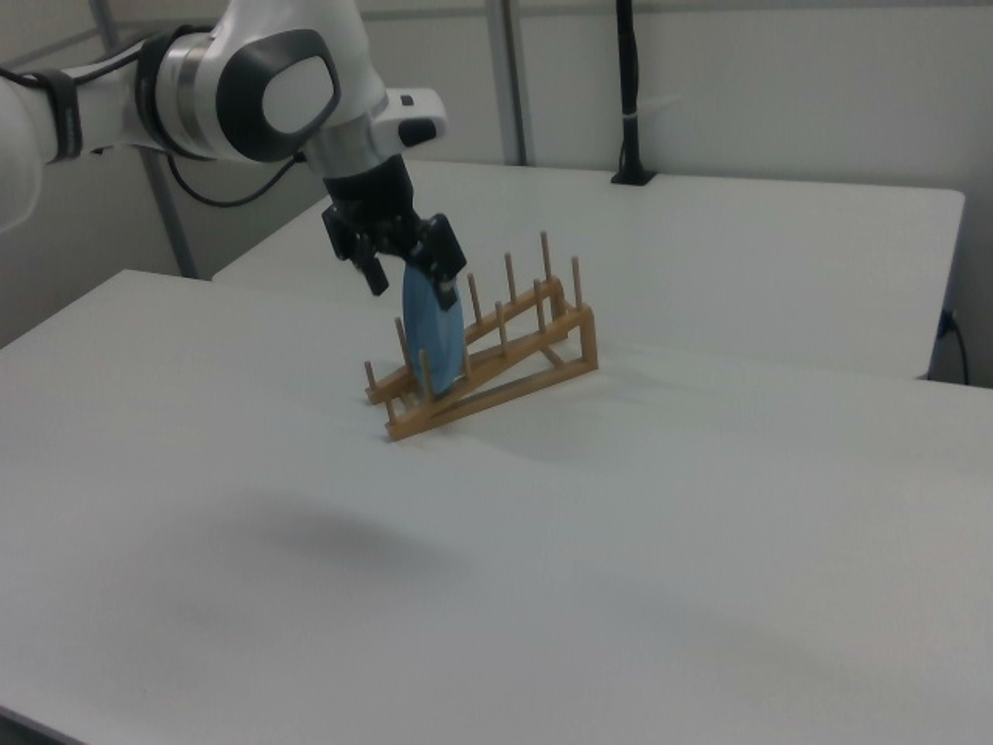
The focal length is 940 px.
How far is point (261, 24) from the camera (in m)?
0.704
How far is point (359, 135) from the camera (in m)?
0.797
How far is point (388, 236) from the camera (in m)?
0.881
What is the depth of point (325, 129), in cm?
78.8
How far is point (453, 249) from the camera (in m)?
0.877
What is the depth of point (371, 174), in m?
0.834
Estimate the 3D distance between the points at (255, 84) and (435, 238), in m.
0.225
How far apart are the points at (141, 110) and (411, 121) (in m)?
0.217
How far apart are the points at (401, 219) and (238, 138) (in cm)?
19.7
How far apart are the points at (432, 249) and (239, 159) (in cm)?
20.1
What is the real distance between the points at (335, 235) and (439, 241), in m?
0.132
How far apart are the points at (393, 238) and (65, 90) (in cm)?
30.2
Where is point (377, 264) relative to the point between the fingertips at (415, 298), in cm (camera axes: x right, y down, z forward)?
-3.9, -3.6, 1.0
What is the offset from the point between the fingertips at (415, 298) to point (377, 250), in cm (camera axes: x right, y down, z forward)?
-3.3, -4.4, -4.1
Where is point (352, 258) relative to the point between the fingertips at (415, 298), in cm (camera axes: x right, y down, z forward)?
-6.2, -4.0, -0.9
